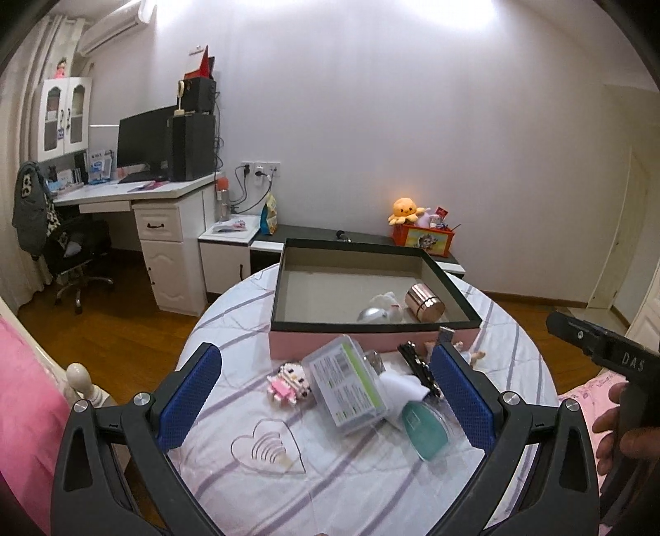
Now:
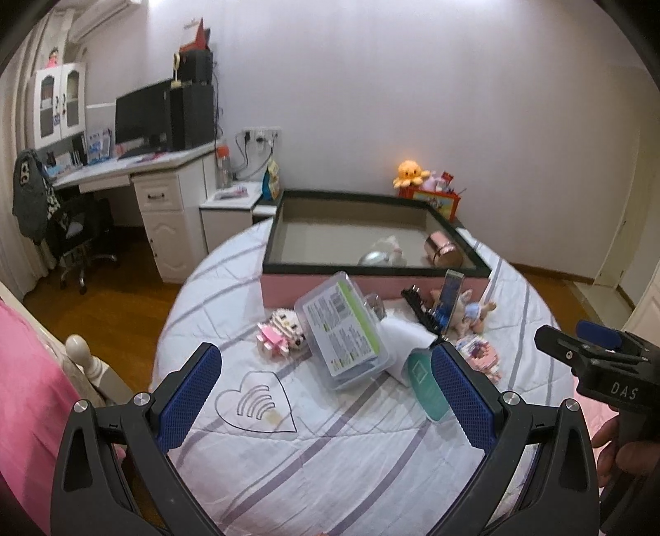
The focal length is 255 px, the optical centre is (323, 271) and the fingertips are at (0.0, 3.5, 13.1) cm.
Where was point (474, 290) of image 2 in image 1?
[465, 341]
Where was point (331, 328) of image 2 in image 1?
[335, 384]
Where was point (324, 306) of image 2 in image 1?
[329, 364]
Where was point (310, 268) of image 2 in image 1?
[315, 327]
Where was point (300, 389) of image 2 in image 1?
[307, 435]
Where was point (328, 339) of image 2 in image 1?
[333, 394]
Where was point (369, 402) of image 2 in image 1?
[368, 446]
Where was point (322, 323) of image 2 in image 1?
[328, 380]
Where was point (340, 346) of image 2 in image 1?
[344, 401]
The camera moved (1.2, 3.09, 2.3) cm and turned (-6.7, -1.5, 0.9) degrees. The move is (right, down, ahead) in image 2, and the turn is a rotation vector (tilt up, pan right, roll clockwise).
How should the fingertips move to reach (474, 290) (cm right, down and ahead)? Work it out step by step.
Match in image 1: (465, 341)
Lens distortion: too large to triangulate
Depth by eye ≈ 28.4 cm
Right of the camera ≈ 19.2 cm
Down from the camera ≈ 2.4 cm
From the fingertips = (right, down, depth) - fingertips = (19.2, 2.4, 28.4) - (0.0, 3.5, 13.1) = (19.2, -1.1, 15.3) cm
Between the fingers? no
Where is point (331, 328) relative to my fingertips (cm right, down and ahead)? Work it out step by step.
Match in image 1: (335, 384)
Lens distortion: too large to triangulate
Depth by eye ≈ 20.3 cm
Right of the camera = (x - centre x) × depth / focal length = (331 - 323) × 20.3 / 255 = 0.6 cm
Down from the camera = (y - centre y) × depth / focal length = (328 - 271) × 20.3 / 255 = 4.5 cm
From the fingertips = (right, down, depth) - fingertips = (0.6, 4.5, 20.3) - (0.0, 3.5, 13.1) = (0.6, 1.0, 7.2) cm
Between the fingers? no
